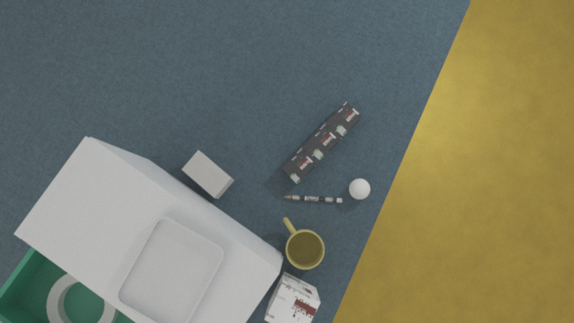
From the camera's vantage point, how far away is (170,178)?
109.4 centimetres

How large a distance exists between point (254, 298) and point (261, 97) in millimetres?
504

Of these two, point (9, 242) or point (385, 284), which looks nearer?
point (9, 242)

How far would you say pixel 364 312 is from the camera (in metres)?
1.795

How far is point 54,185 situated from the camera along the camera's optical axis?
2.742ft

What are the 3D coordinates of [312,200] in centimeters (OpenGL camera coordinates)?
(5.2, -8.0, -116.4)

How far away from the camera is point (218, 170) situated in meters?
1.118

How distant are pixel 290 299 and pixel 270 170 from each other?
31.6 centimetres

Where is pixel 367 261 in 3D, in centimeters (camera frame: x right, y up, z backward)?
(26.0, -32.4, -181.1)

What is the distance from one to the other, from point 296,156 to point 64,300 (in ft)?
1.659

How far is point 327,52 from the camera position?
120.1cm

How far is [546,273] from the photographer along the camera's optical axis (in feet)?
5.905

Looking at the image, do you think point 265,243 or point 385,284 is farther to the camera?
point 385,284

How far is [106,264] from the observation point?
2.704ft

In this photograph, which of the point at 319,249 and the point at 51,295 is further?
the point at 319,249

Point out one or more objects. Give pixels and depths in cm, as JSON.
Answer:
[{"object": "ball", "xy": [359, 188], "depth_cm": 112.9}, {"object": "pencil", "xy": [314, 198], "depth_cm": 116.2}, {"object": "box", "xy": [207, 174], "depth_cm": 111.7}]

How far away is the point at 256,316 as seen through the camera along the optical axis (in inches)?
45.23

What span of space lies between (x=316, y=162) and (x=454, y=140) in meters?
0.862
